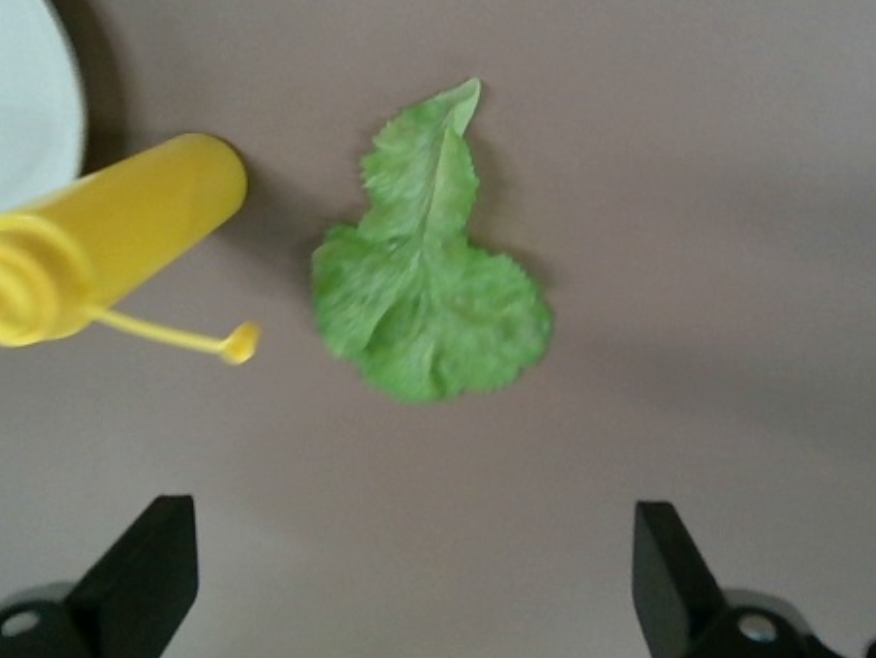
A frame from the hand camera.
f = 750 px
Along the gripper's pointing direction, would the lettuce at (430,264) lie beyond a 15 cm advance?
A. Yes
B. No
A
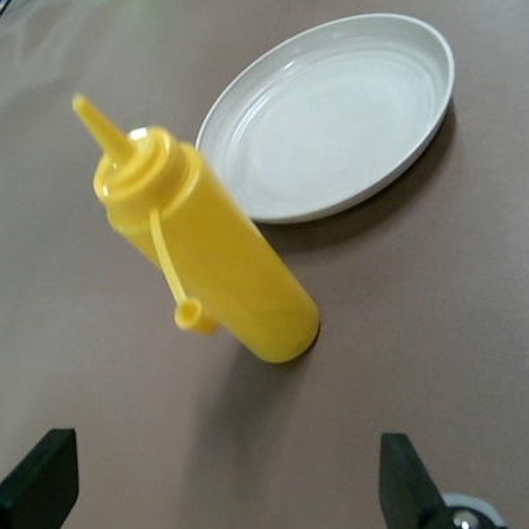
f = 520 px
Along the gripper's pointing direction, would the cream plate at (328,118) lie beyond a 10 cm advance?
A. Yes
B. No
A
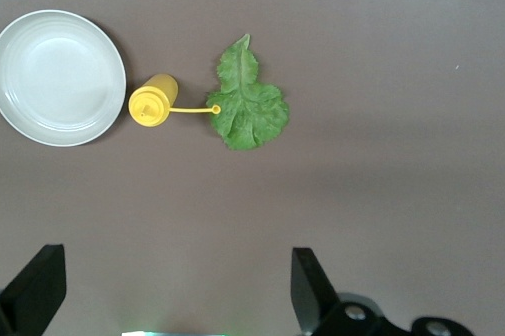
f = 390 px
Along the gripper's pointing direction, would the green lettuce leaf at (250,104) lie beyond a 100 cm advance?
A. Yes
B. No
B
